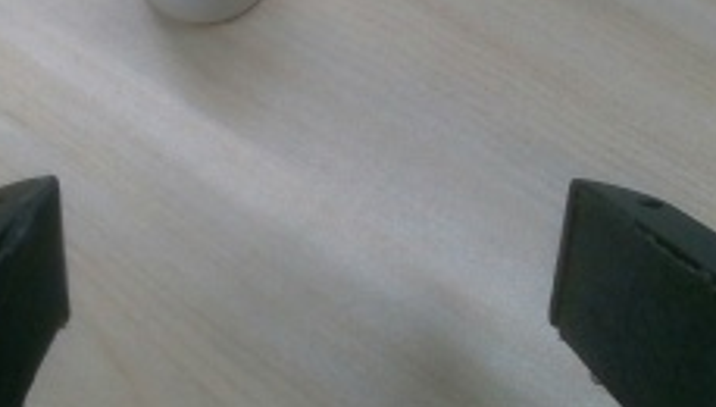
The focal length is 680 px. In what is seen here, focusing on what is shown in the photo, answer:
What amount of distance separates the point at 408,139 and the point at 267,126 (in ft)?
0.10

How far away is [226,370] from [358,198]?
0.137ft

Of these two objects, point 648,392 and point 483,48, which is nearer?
point 648,392

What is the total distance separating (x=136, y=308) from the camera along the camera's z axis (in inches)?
4.97

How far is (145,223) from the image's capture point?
0.13 m

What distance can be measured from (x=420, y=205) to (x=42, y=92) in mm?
83

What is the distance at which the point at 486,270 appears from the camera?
0.14 m

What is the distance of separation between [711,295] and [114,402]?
96mm

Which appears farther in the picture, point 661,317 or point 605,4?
point 605,4

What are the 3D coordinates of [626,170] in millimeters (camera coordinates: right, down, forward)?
(53, -7, 146)

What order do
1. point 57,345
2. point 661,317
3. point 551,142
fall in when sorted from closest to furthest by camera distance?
point 661,317, point 57,345, point 551,142

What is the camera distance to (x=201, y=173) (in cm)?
13.5

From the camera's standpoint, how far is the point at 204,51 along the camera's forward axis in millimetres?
142

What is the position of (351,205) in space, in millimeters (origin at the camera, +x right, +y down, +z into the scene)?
(-2, 0, 137)

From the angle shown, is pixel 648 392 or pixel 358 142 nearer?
pixel 648 392

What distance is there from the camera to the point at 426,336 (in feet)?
0.43

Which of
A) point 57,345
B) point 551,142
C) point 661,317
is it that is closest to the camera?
point 661,317

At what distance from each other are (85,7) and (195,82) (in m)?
0.03

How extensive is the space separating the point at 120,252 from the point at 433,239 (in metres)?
0.06

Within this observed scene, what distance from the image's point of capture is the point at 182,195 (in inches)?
5.24

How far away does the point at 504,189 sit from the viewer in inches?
5.58

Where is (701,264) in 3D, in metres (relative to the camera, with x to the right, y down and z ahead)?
(0.035, 0.006, 0.078)

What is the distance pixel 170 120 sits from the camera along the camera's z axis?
5.41 inches
